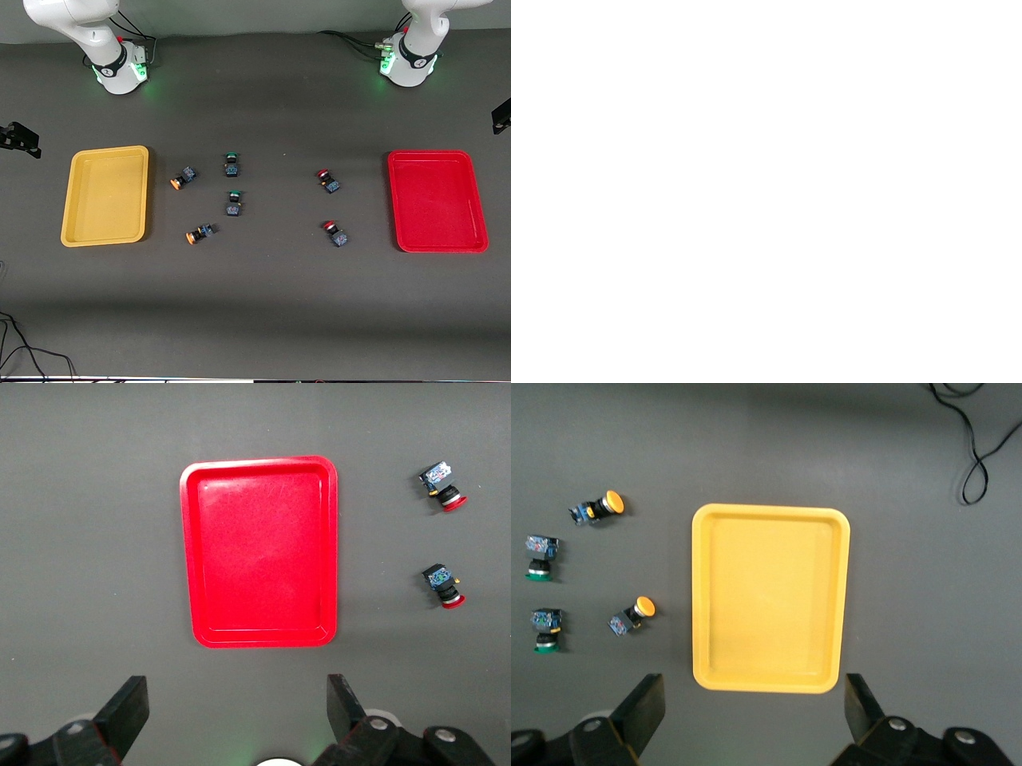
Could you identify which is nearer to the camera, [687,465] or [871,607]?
[687,465]

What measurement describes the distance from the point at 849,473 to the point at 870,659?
345 mm

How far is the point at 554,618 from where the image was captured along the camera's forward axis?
1.857ft

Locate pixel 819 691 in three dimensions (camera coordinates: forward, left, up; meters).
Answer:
(0.566, -0.094, -0.213)

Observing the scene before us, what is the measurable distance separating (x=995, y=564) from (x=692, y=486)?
0.562 metres

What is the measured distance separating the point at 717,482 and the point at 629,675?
1.324 feet

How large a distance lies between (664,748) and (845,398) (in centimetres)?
74.0

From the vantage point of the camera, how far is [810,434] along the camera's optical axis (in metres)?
0.523

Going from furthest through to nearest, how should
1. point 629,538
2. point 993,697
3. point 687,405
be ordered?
point 993,697, point 629,538, point 687,405

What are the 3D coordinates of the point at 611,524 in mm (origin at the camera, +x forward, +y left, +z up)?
(550, 281, 92)

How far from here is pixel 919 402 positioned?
0.514m

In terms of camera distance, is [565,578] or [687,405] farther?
[565,578]

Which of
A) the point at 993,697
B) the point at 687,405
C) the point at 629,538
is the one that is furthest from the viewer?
the point at 993,697

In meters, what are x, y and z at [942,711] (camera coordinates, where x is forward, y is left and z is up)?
(0.603, -0.345, -0.268)

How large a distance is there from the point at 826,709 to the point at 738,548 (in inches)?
14.07

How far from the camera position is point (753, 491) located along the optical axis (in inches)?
21.19

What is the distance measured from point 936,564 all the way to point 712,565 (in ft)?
1.327

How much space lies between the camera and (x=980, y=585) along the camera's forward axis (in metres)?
0.563

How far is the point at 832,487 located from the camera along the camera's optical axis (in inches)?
21.14

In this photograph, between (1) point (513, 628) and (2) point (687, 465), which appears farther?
(1) point (513, 628)

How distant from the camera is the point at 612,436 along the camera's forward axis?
0.526m

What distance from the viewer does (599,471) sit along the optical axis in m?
0.536

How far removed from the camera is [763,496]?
54.0 centimetres
